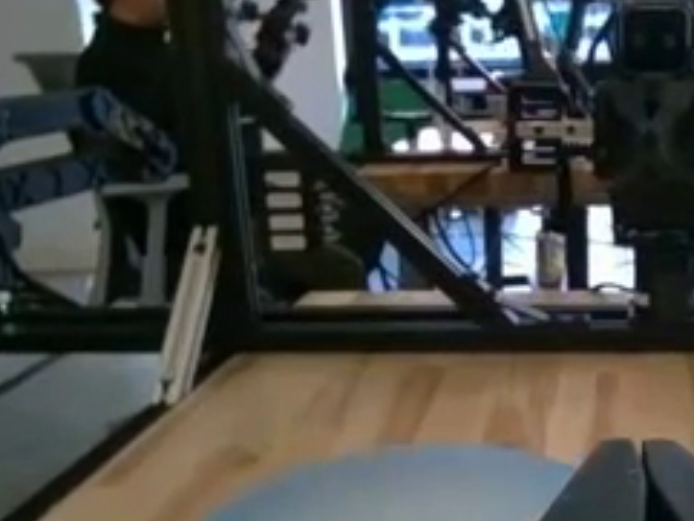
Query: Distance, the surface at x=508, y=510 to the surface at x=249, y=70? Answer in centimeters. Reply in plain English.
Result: Around 45.1 cm.
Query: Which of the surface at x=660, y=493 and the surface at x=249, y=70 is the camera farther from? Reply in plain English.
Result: I'd go with the surface at x=249, y=70.
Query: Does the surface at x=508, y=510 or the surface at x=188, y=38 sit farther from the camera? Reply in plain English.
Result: The surface at x=188, y=38 is further away.
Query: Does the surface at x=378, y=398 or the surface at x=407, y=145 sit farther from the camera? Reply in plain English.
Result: I'd go with the surface at x=407, y=145.
